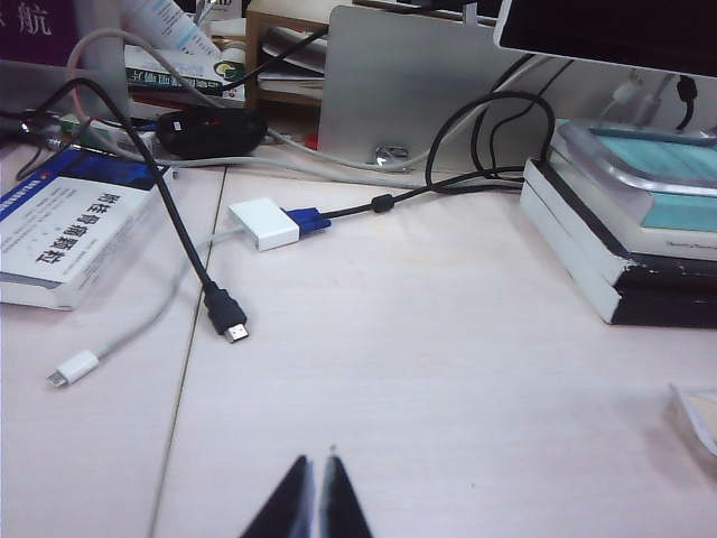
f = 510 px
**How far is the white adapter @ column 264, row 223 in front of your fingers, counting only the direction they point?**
It's 13.3 inches.

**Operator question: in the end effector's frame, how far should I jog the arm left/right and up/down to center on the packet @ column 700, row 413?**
The alignment correction needed for the packet @ column 700, row 413 in the gripper's own frame is 9.3 inches to the right and 6.9 inches down.

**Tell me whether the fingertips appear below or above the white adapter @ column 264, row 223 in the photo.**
The fingertips appear below the white adapter @ column 264, row 223 in the photo.

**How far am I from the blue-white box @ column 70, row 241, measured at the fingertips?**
Approximately 13.5 inches.

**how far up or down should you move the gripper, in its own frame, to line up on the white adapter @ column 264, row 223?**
For the arm to point straight at the white adapter @ column 264, row 223, its up/down shift in the tool frame is 3.9 inches down.

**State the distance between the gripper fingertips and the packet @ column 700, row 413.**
About 13.9 inches.

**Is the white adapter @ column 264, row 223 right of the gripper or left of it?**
The white adapter @ column 264, row 223? left.

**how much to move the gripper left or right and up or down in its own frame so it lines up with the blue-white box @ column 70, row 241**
The gripper should go 8.1 inches to the left and 3.1 inches down.

